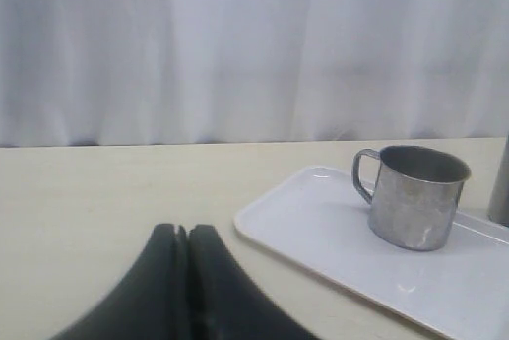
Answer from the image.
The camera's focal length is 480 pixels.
<question>Ignore everything else; how wide is the mug seen at (413, 201) (centimetres)? Answer in JSON.</question>
<answer>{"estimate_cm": 11.2}</answer>
